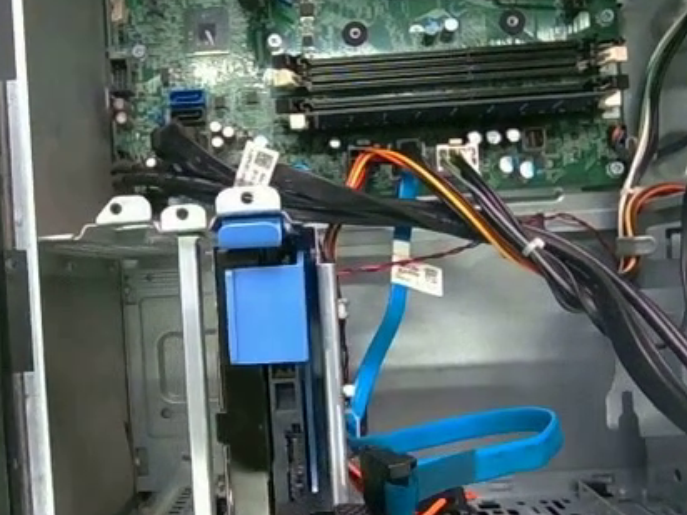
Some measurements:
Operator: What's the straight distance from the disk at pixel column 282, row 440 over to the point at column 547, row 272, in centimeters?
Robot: Around 13.5 cm.
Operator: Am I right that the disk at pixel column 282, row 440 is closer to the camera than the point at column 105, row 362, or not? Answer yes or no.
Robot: yes
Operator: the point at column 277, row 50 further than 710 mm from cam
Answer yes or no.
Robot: no
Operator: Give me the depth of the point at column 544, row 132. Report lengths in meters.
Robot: The depth is 0.322 m.
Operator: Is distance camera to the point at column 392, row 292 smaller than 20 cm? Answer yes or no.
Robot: no
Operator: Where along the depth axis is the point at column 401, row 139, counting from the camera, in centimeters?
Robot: About 32.0 cm.
